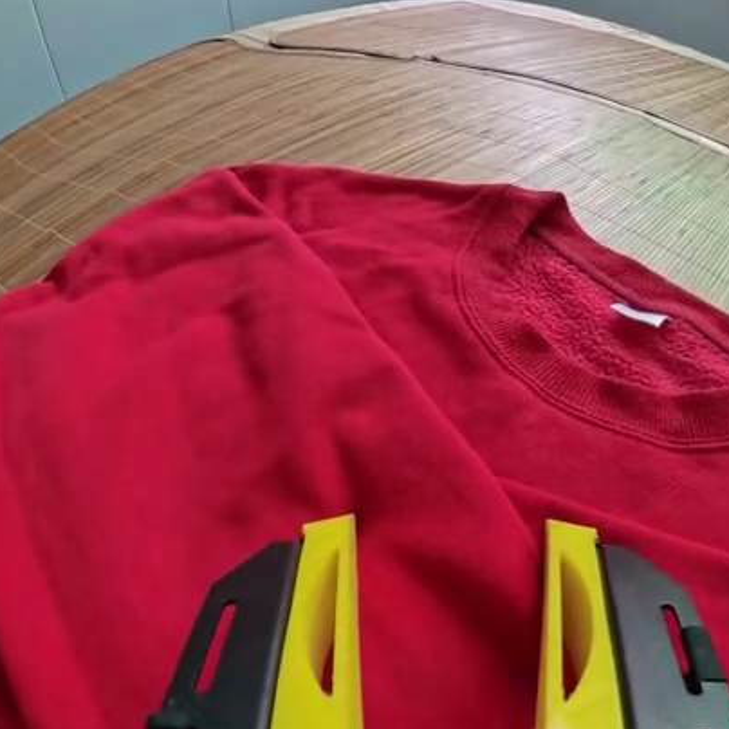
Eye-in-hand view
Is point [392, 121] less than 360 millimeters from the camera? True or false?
false
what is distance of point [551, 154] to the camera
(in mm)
around 479 millimeters
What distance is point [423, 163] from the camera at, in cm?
around 46.5 centimeters
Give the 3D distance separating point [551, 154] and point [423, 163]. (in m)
around 0.129 meters
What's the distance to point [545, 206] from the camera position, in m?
around 0.331 meters
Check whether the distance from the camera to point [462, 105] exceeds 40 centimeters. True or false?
true
